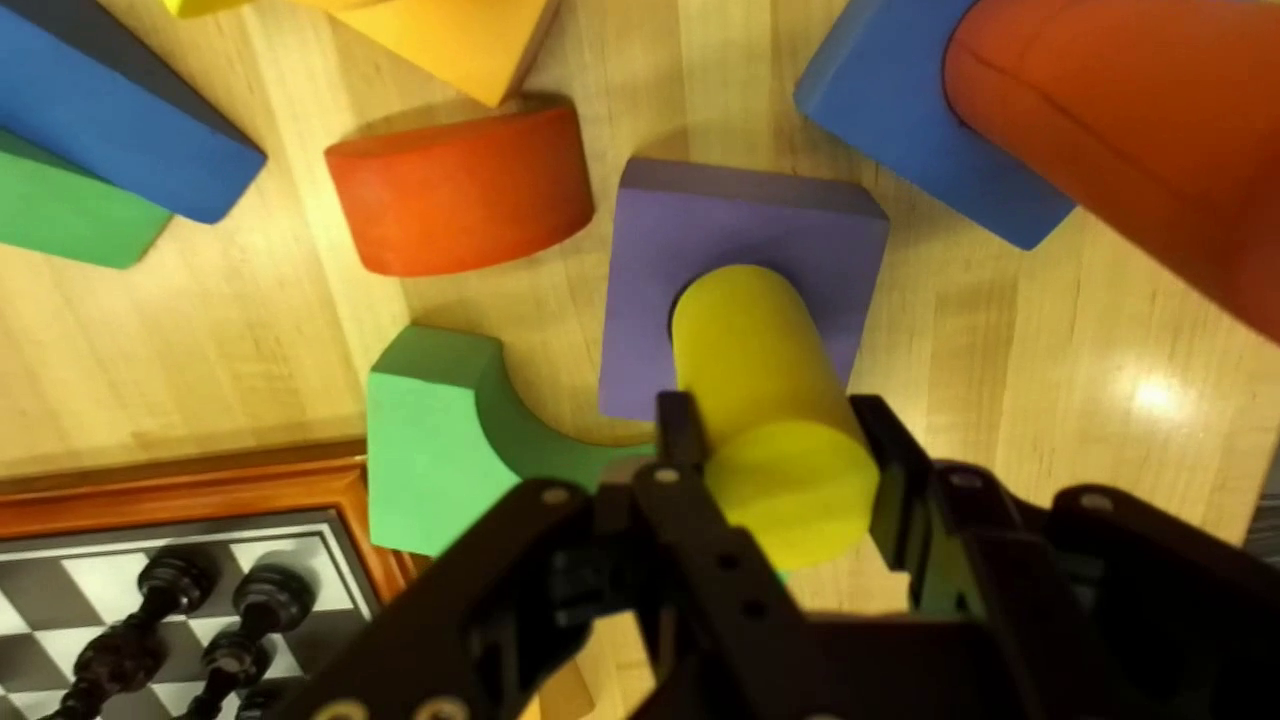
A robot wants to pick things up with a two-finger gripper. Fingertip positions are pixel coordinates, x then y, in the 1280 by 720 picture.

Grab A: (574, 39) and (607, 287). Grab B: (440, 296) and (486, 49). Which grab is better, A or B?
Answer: B

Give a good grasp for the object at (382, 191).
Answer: [[443, 87], [497, 270]]

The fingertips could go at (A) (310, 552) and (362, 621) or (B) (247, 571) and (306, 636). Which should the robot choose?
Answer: B

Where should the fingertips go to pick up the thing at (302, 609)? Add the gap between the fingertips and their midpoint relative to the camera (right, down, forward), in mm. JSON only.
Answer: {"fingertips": [[216, 577], [325, 626]], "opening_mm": 48, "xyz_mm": [-153, 100, 304]}

